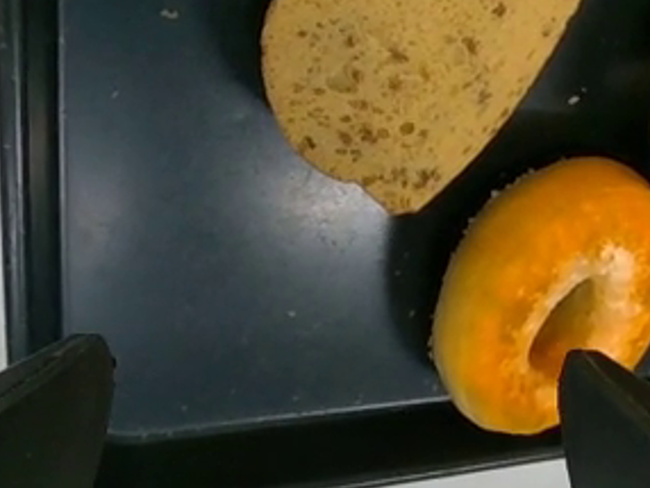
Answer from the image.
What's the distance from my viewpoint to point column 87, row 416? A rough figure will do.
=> Around 140 millimeters.
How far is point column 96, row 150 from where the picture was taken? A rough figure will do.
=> About 246 millimeters from the camera.
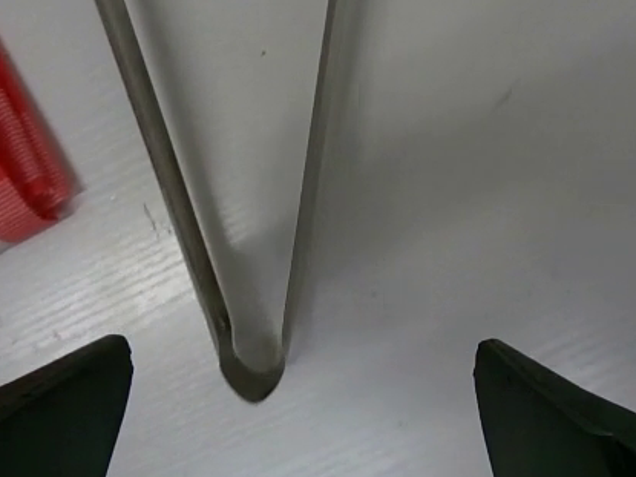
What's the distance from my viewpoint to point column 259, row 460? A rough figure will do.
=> Around 214 millimeters.
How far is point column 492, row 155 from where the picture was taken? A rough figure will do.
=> About 192 millimeters from the camera.
